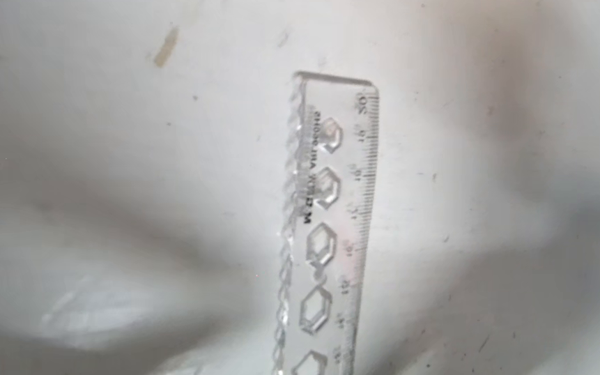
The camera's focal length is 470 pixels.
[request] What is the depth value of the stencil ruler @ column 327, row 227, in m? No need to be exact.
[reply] Approximately 0.13 meters.
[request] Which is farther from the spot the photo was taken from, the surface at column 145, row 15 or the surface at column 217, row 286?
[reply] The surface at column 217, row 286.
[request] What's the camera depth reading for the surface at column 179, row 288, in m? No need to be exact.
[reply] Approximately 0.10 meters.
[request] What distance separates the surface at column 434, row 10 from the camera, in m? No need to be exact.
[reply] Approximately 0.14 meters.
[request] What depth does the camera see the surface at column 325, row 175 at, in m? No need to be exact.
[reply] Approximately 0.12 meters.
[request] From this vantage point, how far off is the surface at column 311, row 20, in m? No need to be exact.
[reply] Approximately 0.11 meters.
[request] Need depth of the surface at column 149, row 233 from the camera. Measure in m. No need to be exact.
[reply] Approximately 0.09 meters.
